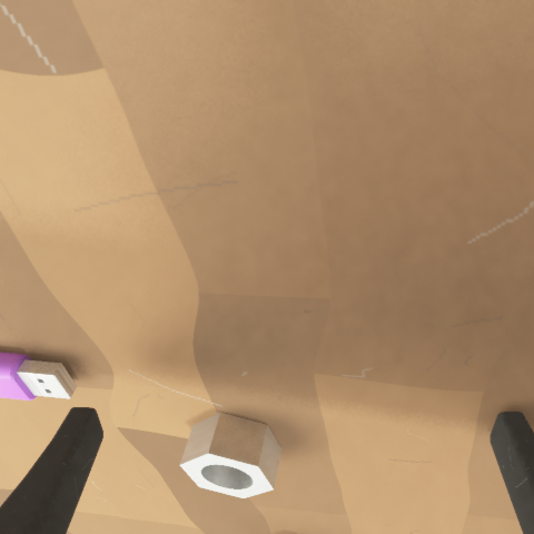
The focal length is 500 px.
Which way is the USB stick, left or right of the gripper jaws?
Left.
How far does the arm still need to advance before the fingertips are even with the USB stick?
Around 1.3 cm.
If we only count the gripper's forward direction, how far is the surface at (x=35, y=350) from the fingertips?
Around 2.0 cm.
How much reach is still needed along the approach axis to get level with the surface at (x=114, y=196)?
Around 0.6 cm.
